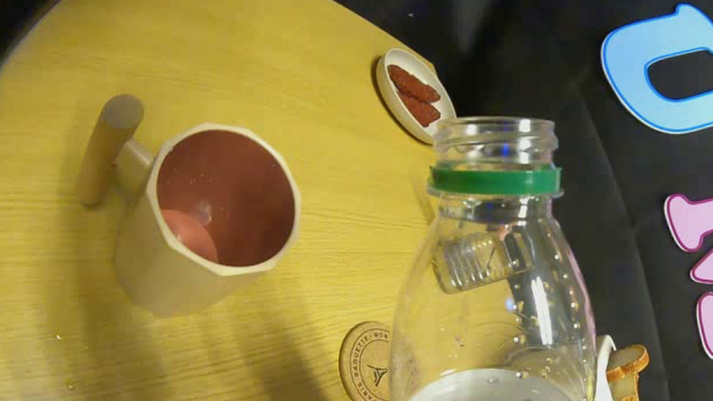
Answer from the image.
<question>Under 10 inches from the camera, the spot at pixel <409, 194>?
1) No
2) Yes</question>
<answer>1</answer>
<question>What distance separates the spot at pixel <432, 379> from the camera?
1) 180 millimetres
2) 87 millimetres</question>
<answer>2</answer>
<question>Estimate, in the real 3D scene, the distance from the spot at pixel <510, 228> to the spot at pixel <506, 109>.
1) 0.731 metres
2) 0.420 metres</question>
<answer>1</answer>
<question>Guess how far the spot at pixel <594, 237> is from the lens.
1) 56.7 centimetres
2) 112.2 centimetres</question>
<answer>1</answer>
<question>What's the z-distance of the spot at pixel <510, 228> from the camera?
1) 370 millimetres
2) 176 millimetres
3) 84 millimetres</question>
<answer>3</answer>
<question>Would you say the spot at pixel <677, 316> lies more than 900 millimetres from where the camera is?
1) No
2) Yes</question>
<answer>1</answer>
